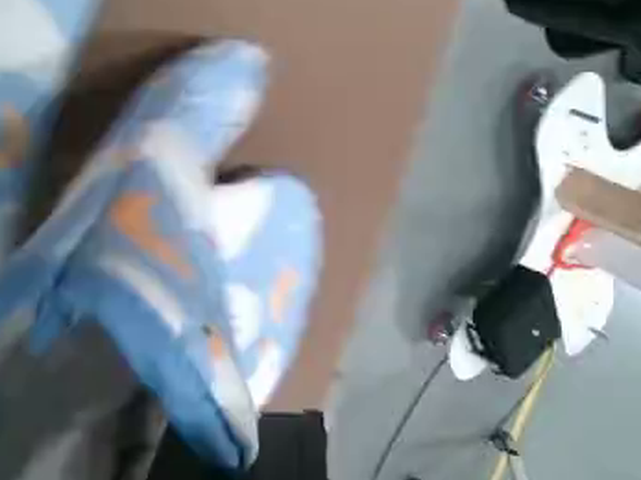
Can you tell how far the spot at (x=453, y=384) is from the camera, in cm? 223.4 centimeters
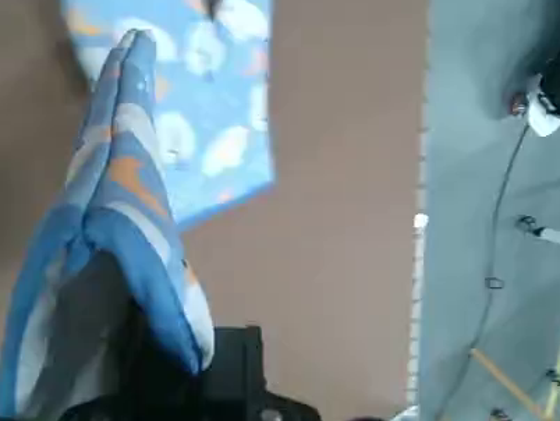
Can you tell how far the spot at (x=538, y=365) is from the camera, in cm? 326.4 centimeters
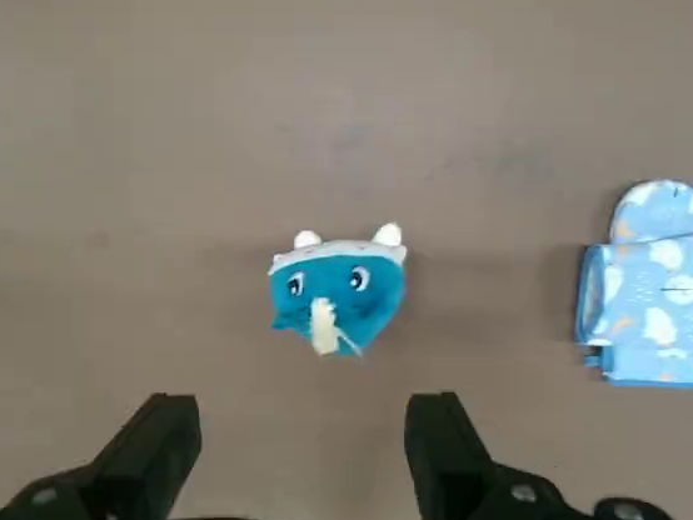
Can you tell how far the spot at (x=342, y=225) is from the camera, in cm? 62.1 centimeters
